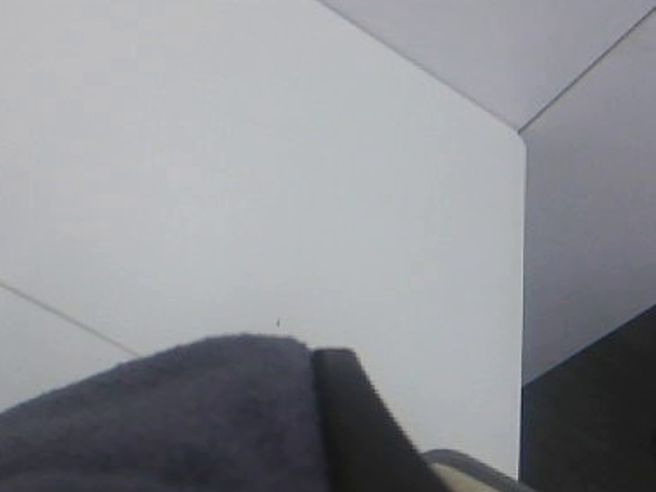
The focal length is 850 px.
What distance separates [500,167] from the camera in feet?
3.585

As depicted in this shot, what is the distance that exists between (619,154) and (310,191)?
1.575 ft

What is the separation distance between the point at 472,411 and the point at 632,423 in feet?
4.514

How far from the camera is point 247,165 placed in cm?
85.3

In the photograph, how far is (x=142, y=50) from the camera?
86.1 cm

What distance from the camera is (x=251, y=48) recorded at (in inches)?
37.57

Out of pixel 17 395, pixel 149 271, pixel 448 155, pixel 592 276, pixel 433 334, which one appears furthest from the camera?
pixel 592 276

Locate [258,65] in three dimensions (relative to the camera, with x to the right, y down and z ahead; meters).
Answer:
(-0.079, -0.203, 0.945)

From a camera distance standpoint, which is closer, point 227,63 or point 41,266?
point 41,266

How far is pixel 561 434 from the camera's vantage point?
1.921 m

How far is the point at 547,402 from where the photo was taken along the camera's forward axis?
194.7cm

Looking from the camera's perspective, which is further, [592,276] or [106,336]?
[592,276]

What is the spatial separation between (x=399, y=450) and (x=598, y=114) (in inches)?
42.58

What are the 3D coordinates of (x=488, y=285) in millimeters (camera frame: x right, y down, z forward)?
(177, 43, 955)

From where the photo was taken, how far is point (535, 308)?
54.90 inches

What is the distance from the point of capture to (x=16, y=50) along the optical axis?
774 mm

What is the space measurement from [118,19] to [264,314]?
35.1cm

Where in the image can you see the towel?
[133, 467]
